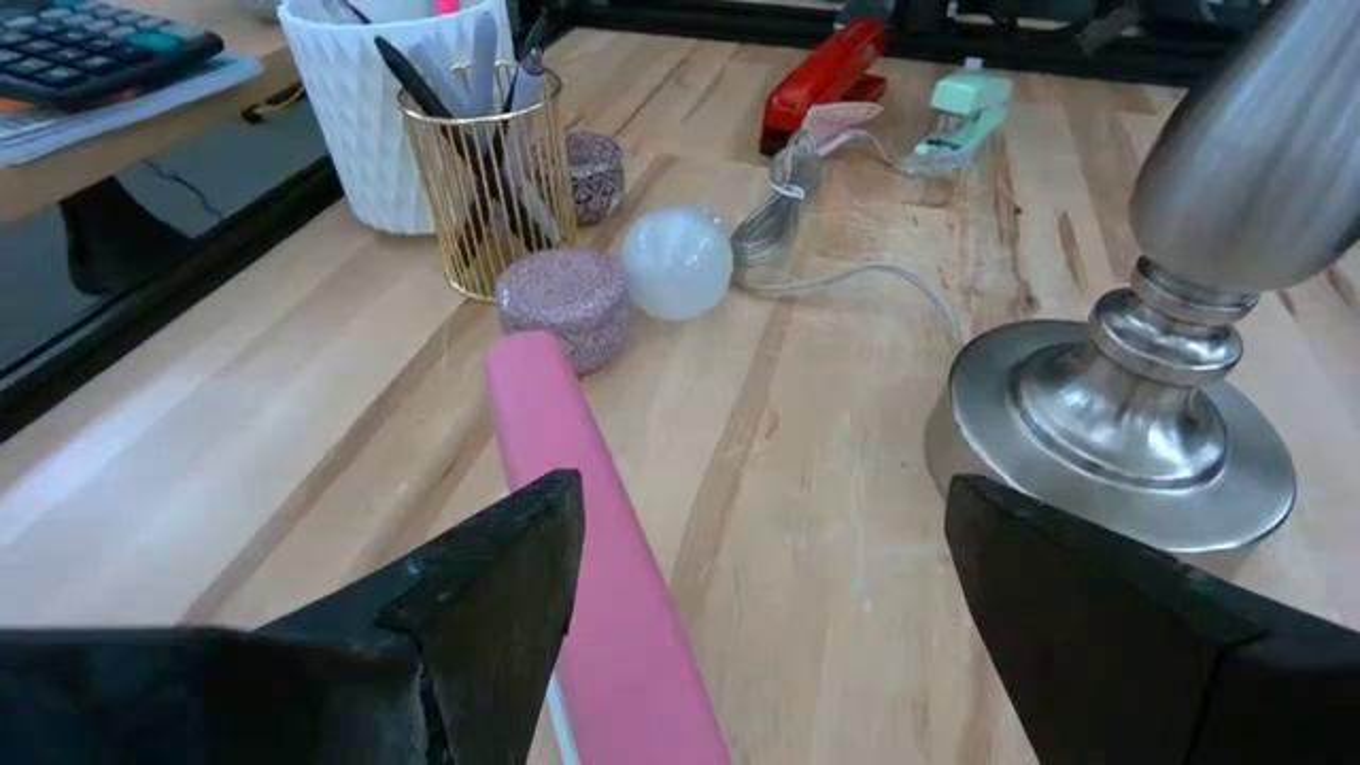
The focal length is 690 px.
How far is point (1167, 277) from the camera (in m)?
0.220
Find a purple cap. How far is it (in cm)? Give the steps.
Pixel: (564, 300)
Opposite edges: (508, 267), (627, 332)
Size in pixels = √((627 - 508)² + (332 - 267)²) = 136 px
Real size ≈ 6.6 cm
Distance from the camera = focal length · real size / size in pixels = 690 · 6.6 / 136 = 33.5 cm
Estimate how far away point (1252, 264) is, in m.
0.199
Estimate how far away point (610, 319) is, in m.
0.327
